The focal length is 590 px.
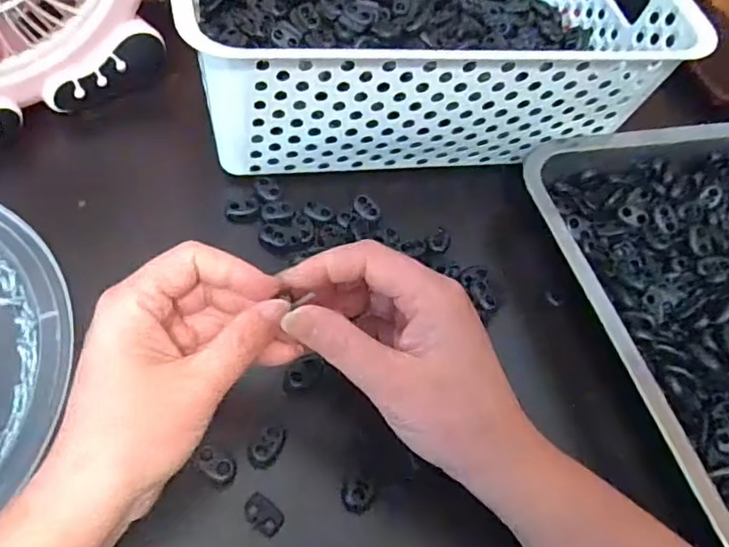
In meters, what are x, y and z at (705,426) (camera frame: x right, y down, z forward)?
(0.171, 0.076, 0.331)

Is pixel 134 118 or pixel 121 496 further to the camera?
pixel 134 118

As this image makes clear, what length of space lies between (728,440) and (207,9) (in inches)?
16.42

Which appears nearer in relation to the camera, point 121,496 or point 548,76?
point 121,496

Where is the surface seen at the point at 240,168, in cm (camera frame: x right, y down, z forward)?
(-8.1, -6.8, 37.6)

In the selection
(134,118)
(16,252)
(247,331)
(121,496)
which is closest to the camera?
(121,496)

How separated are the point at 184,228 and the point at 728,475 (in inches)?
15.17

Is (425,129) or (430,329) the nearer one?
(430,329)

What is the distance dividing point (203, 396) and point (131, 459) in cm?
3.3

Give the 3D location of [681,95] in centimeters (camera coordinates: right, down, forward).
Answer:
(27.9, -16.0, 54.8)

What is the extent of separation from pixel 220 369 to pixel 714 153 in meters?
0.39

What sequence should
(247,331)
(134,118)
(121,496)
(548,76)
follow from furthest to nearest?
(134,118)
(548,76)
(247,331)
(121,496)

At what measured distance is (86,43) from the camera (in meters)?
0.38

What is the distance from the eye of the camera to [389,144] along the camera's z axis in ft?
1.24

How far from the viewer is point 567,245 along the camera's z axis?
0.35 m

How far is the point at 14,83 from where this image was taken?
1.163 feet

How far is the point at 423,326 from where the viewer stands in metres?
0.26

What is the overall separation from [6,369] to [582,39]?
1.515 feet

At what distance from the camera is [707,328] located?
35.8cm

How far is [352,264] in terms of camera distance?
26.4cm

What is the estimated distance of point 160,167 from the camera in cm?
45.7

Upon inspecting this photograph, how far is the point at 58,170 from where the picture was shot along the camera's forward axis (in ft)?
1.36

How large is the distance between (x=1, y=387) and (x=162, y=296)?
0.391ft
